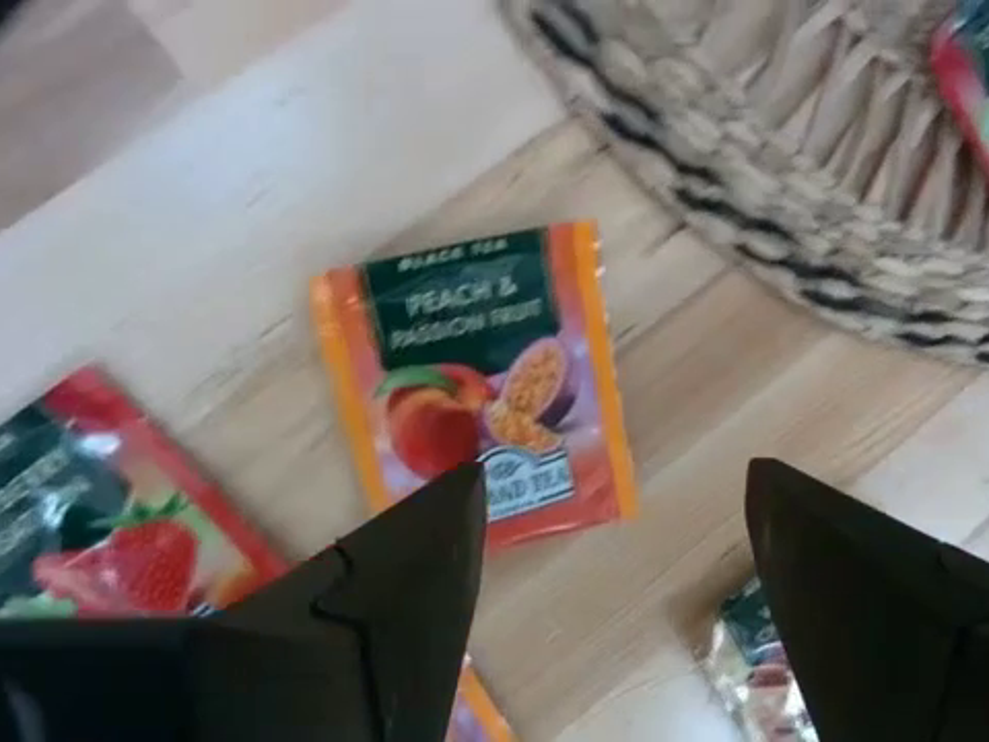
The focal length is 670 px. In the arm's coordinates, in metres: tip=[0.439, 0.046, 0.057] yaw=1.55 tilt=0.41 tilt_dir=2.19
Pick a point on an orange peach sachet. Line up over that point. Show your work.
Orange peach sachet: pixel (485, 382)
Going straight down, the gripper lands at: (529, 433)
Offset right in the image ≈ -0.010 m
Offset up in the image ≈ 0.013 m
Image right, in the arm's axes = (cos(yaw), sin(yaw)) = (cos(1.55), sin(1.55)) = (0.021, 1.000)
Image up, in the arm's axes = (-sin(yaw), cos(yaw)) = (-1.000, 0.021)
Move = offset right × image right + offset up × image up = -0.010 × (0.021, 1.000) + 0.013 × (-1.000, 0.021) = (-0.013, -0.010) m
Target = tip + move = (0.439, 0.046) + (-0.013, -0.010) = (0.426, 0.036) m
Length of the move = √((-0.013)² + (-0.010)²) = 0.016 m
Already lined up (within 0.02 m)? 0.016 < 0.02, so yes
